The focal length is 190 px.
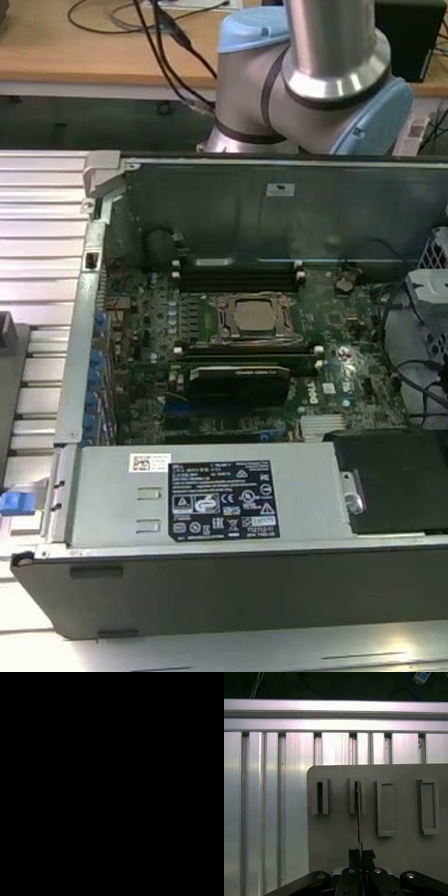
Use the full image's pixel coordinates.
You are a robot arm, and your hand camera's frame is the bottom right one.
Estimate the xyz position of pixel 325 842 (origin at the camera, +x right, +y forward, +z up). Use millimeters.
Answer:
(-11, 198, -62)

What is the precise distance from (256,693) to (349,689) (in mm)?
531

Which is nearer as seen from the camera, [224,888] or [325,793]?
[325,793]

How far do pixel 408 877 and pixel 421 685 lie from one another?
4.028ft

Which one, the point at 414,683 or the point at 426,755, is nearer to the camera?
the point at 426,755

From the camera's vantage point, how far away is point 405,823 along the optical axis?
0.639 feet

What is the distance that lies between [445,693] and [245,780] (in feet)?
4.064

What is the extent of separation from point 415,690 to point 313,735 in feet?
3.579

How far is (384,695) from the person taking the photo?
1.054 metres

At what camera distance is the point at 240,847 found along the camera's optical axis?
0.208m

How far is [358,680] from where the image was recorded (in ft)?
3.486

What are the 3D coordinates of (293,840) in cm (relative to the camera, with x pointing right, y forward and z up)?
(-4.7, 20.6, -6.2)

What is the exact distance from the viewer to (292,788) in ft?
0.686

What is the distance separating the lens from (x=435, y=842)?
0.634ft

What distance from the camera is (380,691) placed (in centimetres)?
105.5

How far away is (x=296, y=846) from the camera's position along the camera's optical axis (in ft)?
0.673

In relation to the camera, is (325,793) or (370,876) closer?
(370,876)
